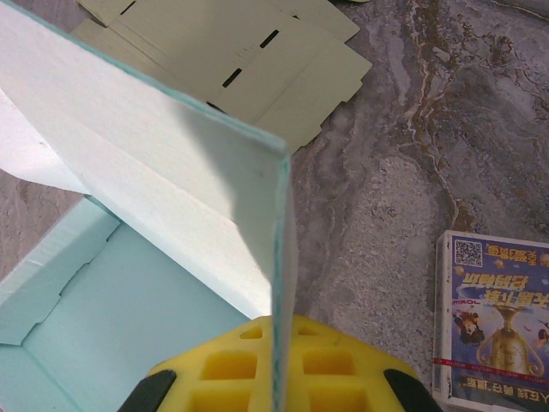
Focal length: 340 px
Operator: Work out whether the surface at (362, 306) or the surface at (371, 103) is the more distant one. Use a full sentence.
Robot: Of the surface at (362, 306) and the surface at (371, 103), the one with the larger depth is the surface at (371, 103).
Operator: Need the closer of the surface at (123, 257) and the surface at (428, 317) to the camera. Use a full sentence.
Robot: Between the surface at (123, 257) and the surface at (428, 317), the one closer to the camera is the surface at (428, 317).
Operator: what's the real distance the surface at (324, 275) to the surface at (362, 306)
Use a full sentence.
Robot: distance from the surface at (324, 275) to the surface at (362, 306) is roughly 1.1 inches
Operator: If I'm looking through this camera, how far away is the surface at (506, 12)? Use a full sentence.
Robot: Seen from the camera, the surface at (506, 12) lies at a depth of 10.4 inches.
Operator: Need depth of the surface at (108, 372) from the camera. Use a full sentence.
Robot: Looking through the camera, the surface at (108, 372) is about 7.7 inches away.
